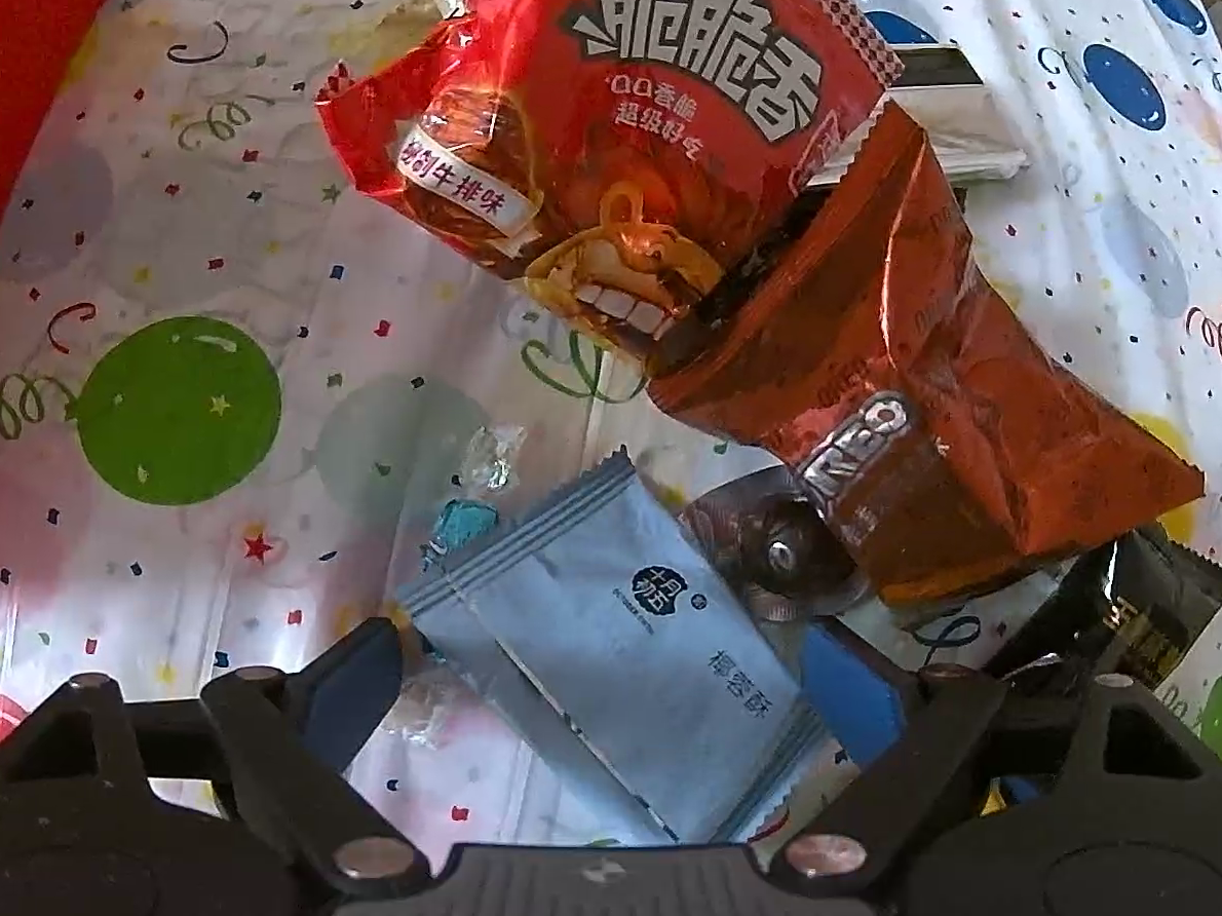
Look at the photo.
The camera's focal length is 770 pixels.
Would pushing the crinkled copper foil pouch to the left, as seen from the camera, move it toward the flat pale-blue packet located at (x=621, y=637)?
yes
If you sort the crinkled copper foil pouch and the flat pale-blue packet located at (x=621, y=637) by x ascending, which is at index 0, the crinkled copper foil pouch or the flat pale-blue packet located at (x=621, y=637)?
the flat pale-blue packet
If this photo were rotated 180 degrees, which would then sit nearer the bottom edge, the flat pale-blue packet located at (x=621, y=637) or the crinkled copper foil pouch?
the crinkled copper foil pouch
